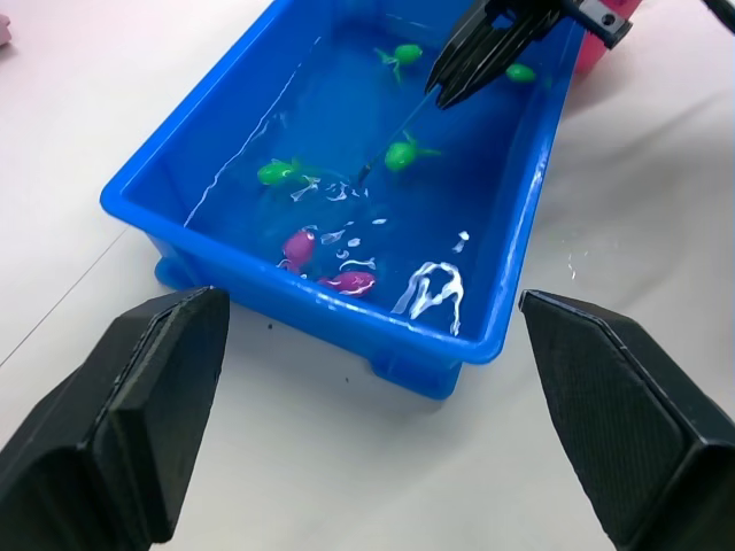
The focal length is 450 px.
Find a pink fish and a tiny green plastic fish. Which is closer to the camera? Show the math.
Pink fish: at (300, 246), depth ≈ 26.0 cm
Tiny green plastic fish: at (407, 54), depth ≈ 33.8 cm
Compare the depths: 26.0 < 33.8
Closer to the camera: pink fish
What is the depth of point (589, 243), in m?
0.301
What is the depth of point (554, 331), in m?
0.087
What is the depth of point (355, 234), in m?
0.269
